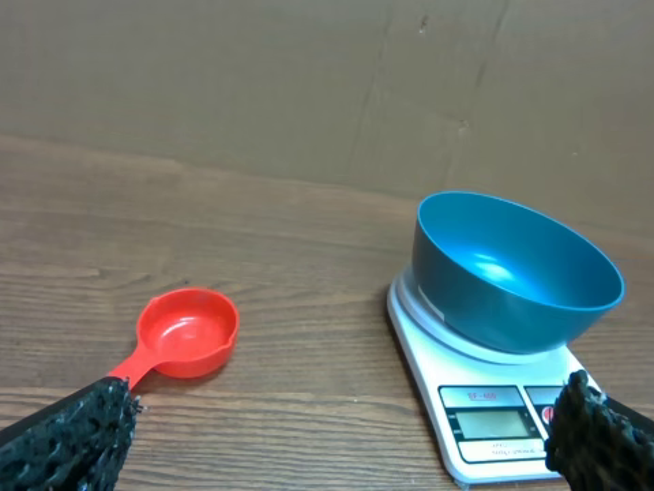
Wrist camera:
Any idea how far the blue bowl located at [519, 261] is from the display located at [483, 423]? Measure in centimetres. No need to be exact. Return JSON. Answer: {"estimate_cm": 18}
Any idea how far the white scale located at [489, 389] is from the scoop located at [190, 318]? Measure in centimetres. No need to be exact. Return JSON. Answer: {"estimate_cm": 22}
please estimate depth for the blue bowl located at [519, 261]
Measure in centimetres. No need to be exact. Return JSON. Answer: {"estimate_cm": 43}
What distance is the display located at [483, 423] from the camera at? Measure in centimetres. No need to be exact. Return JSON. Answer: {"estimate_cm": 30}
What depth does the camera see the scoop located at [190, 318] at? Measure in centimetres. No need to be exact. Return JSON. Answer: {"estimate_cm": 32}
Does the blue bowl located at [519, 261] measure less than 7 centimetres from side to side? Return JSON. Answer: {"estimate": false}
